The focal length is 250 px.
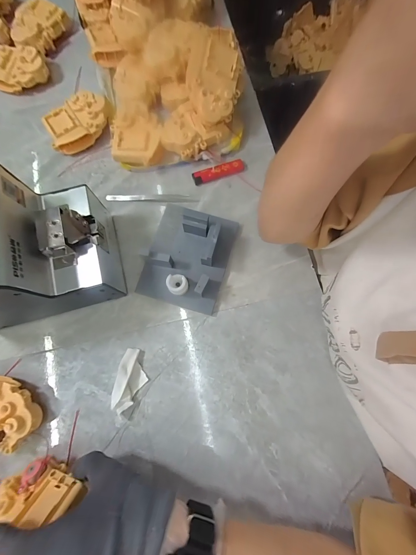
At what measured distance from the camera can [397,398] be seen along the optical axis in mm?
203

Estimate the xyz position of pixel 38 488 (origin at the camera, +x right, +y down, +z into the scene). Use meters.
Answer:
(-0.168, 0.210, 0.249)

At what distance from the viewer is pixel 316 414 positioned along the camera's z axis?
30.5 centimetres

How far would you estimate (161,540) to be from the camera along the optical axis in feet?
0.700

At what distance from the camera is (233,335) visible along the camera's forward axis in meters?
0.329

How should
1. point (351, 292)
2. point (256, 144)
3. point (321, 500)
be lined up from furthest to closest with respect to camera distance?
1. point (256, 144)
2. point (321, 500)
3. point (351, 292)

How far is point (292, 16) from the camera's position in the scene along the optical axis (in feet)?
2.437

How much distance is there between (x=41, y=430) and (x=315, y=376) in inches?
13.49

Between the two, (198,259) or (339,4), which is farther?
(339,4)

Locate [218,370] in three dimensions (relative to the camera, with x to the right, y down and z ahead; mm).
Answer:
(13, 119, 322)

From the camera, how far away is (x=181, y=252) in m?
0.348

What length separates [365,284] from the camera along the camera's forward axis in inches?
8.94

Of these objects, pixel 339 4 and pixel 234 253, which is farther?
pixel 339 4

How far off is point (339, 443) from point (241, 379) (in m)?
0.133

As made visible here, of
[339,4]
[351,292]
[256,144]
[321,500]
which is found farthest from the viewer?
[339,4]

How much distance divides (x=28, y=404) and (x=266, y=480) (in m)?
0.292

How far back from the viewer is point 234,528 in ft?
0.741

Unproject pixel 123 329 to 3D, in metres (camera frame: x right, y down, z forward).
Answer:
(-0.113, 0.069, 0.335)

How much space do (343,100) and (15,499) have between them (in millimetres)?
406

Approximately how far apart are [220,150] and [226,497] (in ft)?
1.519

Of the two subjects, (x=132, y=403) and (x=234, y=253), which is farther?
(x=234, y=253)

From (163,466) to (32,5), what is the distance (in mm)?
750

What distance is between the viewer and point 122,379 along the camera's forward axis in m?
0.310
